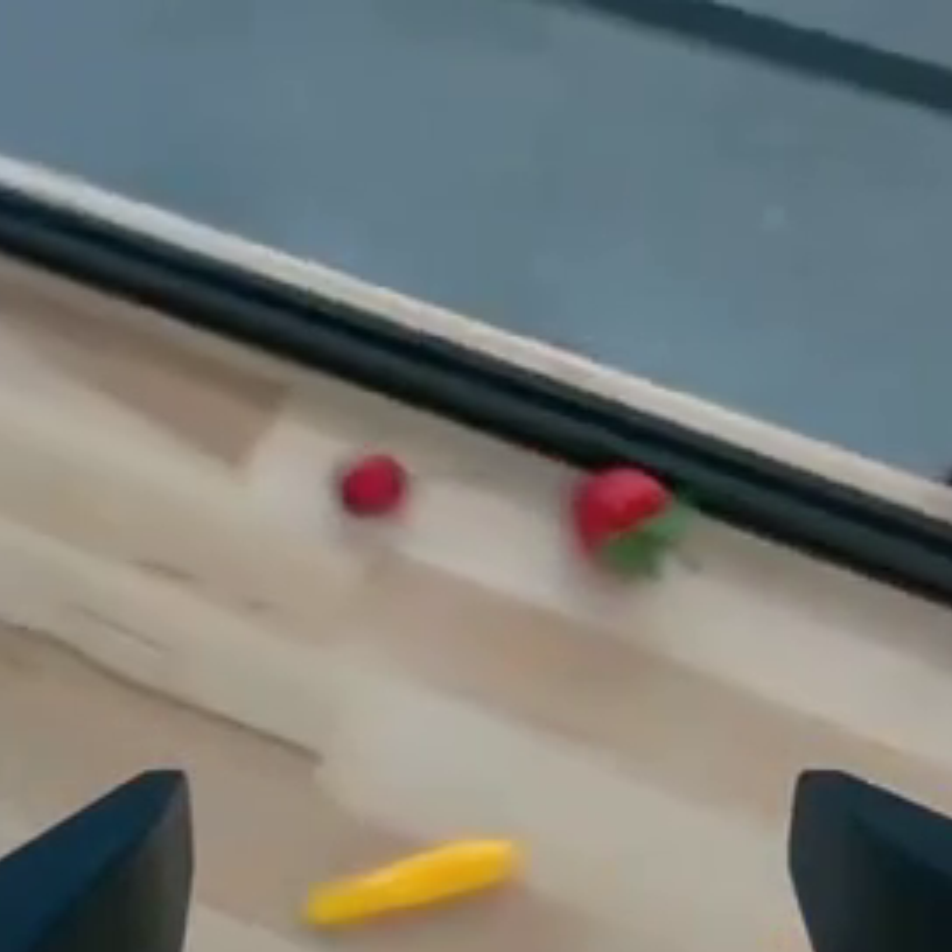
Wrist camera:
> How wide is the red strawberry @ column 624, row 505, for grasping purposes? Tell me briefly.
The red strawberry @ column 624, row 505: about 3.6 cm.
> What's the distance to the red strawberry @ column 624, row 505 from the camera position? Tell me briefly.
Estimated at 36.7 cm.
